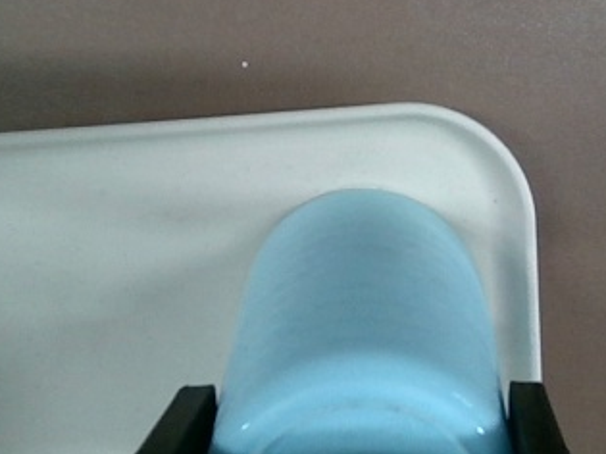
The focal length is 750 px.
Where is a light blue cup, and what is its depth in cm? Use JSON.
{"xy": [356, 397], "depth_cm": 12.8}
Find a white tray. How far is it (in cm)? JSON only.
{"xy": [22, 245], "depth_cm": 19.8}
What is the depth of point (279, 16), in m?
0.197
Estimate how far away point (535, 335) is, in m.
0.211
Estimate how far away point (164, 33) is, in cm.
19.5
